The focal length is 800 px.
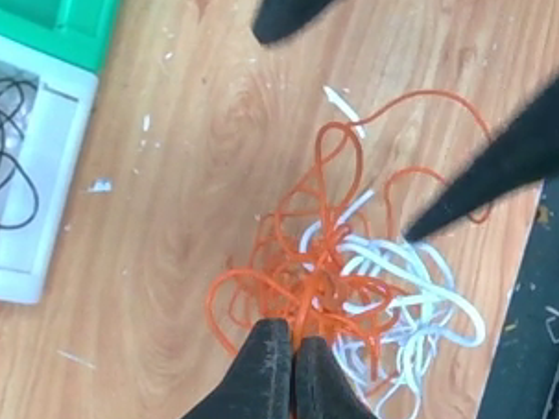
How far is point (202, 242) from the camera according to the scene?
42.6 centimetres

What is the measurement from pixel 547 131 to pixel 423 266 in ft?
0.882

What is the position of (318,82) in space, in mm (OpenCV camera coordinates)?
(21, -67, 428)

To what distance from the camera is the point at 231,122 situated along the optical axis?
0.430 meters

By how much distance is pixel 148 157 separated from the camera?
0.432 m

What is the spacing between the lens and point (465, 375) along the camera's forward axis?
1.345ft

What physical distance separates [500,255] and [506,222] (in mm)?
18

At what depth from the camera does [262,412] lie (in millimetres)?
98

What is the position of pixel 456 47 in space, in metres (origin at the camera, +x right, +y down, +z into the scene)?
(0.094, -0.085, 0.424)

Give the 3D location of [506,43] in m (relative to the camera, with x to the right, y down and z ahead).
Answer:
(0.120, -0.087, 0.422)

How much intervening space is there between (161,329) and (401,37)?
20.1cm

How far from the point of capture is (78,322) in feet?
1.404

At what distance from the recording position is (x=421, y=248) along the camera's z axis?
415 millimetres

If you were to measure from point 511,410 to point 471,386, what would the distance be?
0.99 inches

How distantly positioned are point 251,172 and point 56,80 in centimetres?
10.9

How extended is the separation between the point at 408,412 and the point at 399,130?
14.8 cm

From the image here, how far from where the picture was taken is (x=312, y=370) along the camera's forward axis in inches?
4.57

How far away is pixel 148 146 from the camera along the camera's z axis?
0.432m
